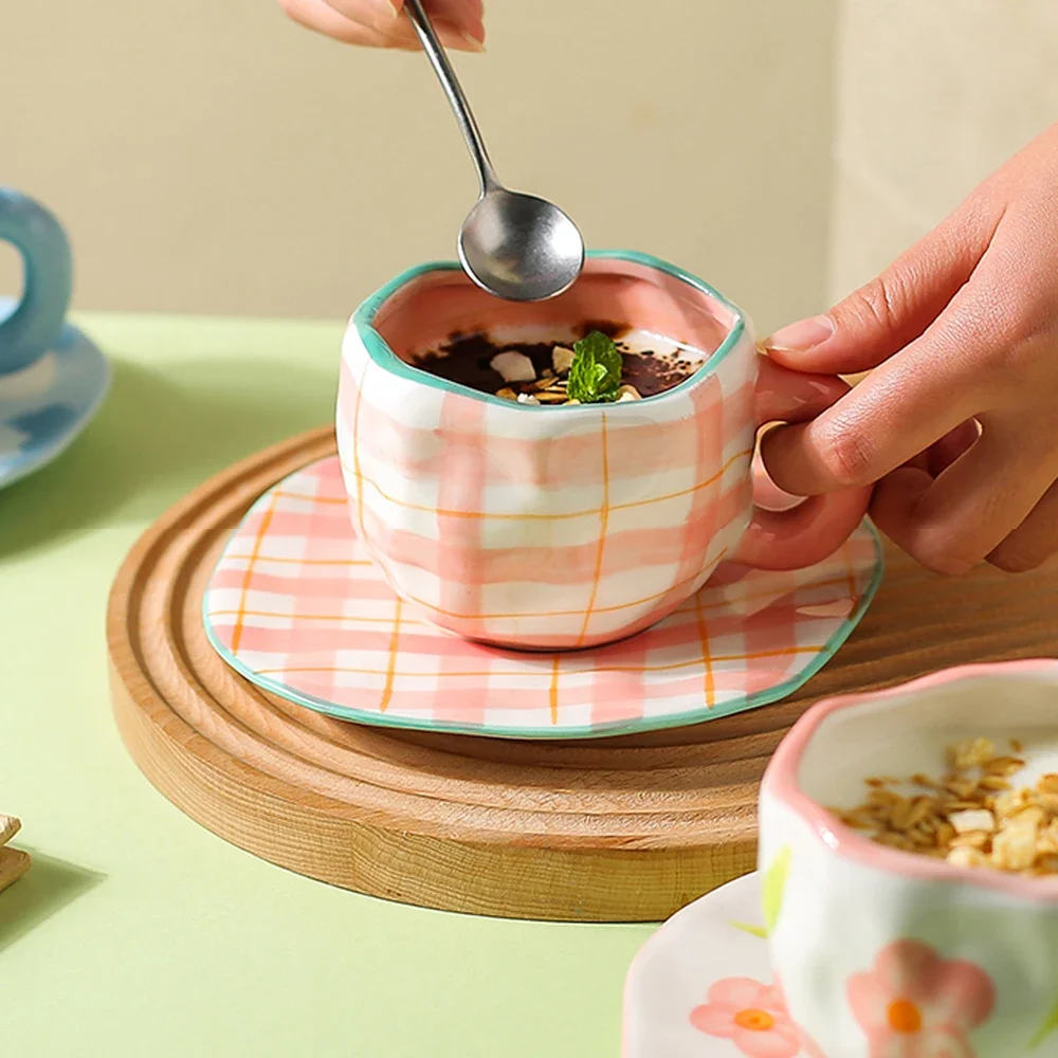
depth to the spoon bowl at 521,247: 0.565 m
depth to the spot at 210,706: 0.520 m
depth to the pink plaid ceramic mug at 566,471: 0.498 m
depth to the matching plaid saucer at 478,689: 0.513 m
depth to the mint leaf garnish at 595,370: 0.531 m
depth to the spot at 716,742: 0.508 m
